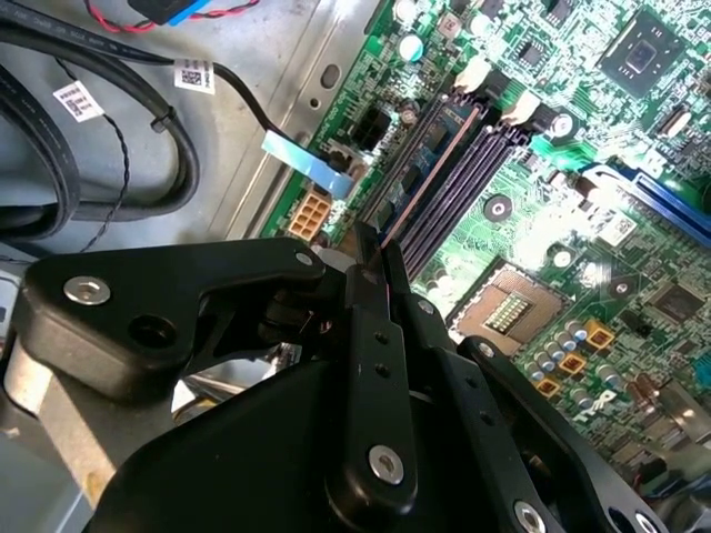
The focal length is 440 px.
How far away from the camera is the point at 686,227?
0.181 meters

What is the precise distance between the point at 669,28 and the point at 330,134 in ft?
0.413

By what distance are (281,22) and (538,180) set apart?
11.8 cm

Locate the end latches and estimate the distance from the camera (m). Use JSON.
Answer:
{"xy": [477, 73], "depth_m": 0.144}

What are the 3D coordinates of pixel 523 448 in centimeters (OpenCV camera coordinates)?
(3.7, 4.0, 9.7)

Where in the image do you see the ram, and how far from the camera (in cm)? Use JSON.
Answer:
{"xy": [434, 177], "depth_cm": 17.2}

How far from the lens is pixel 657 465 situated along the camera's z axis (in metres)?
0.233

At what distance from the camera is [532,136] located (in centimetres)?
15.4

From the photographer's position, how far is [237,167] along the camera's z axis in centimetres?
18.9

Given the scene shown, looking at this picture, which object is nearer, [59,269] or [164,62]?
[59,269]

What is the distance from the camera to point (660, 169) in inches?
6.97

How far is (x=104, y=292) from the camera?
72 millimetres

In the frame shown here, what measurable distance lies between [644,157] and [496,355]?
11.9 centimetres

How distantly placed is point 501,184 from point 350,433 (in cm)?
14.2

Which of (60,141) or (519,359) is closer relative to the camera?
(60,141)

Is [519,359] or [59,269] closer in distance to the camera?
[59,269]

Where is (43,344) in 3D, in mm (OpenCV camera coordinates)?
(-47, 12, 66)

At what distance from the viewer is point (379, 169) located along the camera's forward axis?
0.573 ft

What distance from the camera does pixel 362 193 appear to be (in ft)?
0.586
